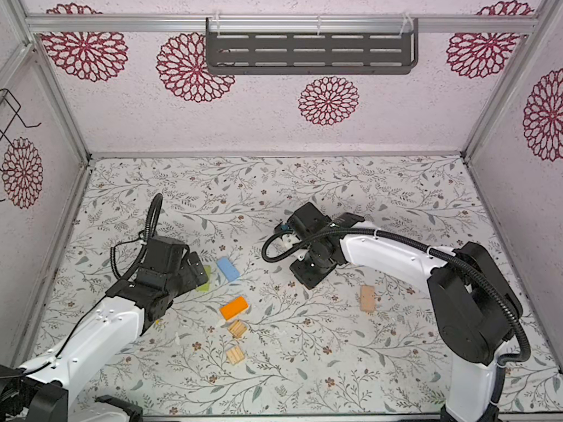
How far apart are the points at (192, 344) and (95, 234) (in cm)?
40.2
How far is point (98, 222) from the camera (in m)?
1.086
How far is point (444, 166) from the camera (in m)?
1.218
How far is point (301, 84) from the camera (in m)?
1.108
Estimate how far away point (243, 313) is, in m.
0.925
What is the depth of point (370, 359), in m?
0.859
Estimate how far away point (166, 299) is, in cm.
66.7
